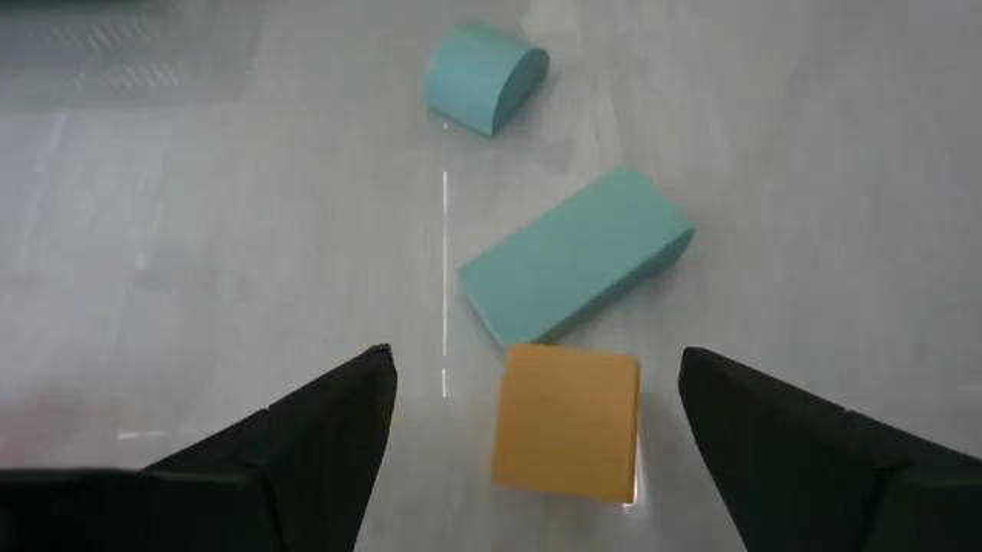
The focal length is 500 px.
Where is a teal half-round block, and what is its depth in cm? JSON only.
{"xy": [484, 77], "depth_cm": 15.6}
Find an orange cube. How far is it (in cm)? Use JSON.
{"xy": [566, 422], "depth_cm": 10.3}
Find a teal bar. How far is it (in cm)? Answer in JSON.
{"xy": [576, 253], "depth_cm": 13.5}
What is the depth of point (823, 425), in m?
0.07
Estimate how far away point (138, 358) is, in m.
0.15
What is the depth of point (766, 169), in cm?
15.5
